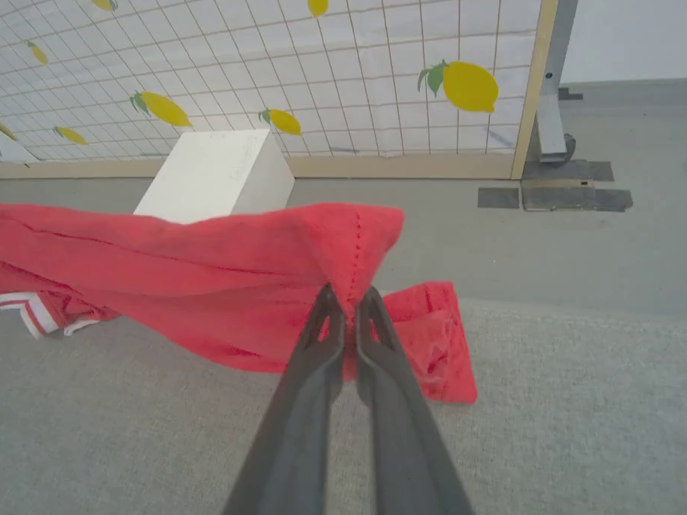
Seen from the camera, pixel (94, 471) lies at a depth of twenty-two centimetres.
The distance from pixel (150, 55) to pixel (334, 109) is thirty-four centimetres.
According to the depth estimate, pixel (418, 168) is seventy-four centimetres from the camera.
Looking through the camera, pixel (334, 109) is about sixty-seven centimetres away.
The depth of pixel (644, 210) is sixty centimetres.
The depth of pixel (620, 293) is fifty-four centimetres.
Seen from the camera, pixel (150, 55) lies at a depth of sixty-five centimetres.
